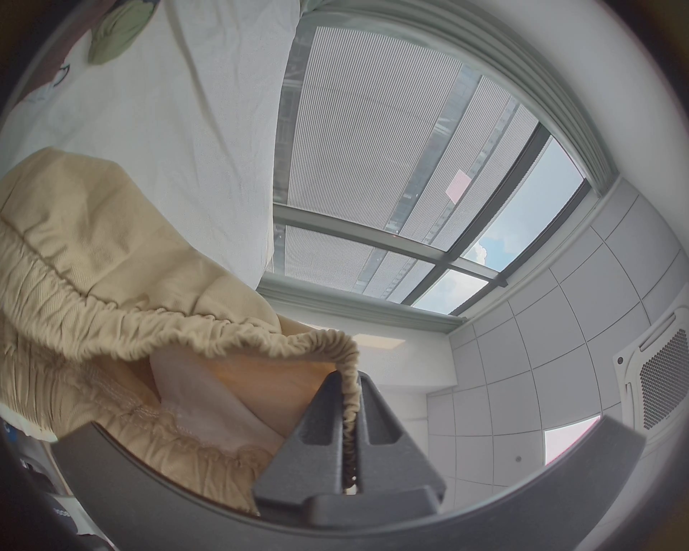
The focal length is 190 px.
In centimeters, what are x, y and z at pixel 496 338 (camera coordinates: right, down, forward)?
(179.7, 74.1, 175.7)

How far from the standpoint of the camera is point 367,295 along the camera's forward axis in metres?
2.161

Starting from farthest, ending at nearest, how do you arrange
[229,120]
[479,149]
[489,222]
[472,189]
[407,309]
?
[407,309]
[489,222]
[472,189]
[479,149]
[229,120]

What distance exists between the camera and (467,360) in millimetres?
2072

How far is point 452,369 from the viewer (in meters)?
2.228

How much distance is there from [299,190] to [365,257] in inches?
31.81

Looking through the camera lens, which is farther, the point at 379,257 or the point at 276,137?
the point at 379,257

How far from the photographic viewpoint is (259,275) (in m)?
1.377

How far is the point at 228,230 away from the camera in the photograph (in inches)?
28.75

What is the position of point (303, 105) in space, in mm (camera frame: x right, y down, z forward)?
(-238, -1003, 843)

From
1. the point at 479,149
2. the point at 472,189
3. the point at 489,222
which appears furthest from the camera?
the point at 489,222

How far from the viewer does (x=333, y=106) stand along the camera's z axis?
84.9cm

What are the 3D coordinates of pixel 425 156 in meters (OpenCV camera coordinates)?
(0.537, -0.787, 1.042)

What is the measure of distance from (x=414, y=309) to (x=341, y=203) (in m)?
1.513

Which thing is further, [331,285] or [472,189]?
[331,285]

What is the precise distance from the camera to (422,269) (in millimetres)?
1791

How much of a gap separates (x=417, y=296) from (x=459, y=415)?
1736mm

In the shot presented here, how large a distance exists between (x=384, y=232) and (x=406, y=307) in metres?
1.025

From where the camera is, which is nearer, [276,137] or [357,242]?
[276,137]

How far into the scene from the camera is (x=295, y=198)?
4.524ft

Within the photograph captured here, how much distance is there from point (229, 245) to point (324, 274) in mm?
1183

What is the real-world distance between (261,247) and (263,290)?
2.670ft

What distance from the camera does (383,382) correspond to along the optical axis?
1937 millimetres
